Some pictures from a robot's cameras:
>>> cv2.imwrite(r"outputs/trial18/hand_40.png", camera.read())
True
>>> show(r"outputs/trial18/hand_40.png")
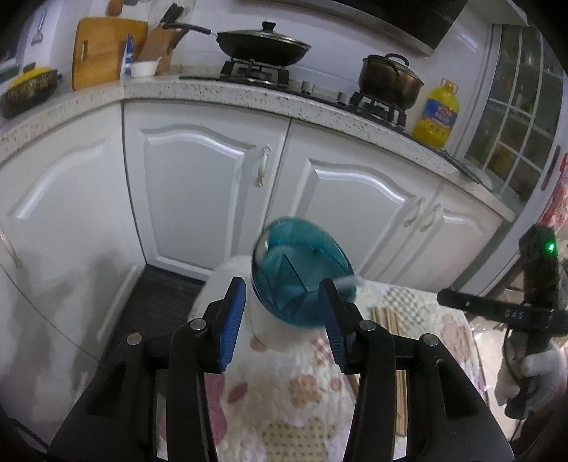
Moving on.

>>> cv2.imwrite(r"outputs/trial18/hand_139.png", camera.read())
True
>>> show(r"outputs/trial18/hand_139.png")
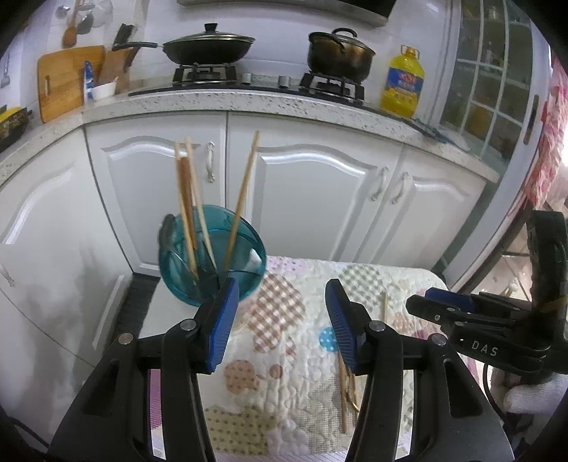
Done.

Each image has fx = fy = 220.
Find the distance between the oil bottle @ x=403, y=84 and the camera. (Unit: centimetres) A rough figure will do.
67 cm
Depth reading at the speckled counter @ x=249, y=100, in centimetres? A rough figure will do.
39 cm
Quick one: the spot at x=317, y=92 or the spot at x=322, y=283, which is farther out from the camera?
the spot at x=317, y=92
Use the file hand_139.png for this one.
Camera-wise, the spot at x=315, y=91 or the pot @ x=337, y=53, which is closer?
the pot @ x=337, y=53
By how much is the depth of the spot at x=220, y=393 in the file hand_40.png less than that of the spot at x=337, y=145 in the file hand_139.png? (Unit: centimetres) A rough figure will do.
28 cm
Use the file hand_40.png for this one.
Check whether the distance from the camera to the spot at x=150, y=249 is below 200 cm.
yes
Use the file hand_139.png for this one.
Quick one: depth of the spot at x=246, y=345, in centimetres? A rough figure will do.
27 cm
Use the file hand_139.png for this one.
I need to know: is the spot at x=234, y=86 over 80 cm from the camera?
no
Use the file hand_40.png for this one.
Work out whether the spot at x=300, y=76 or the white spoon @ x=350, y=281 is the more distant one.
the spot at x=300, y=76
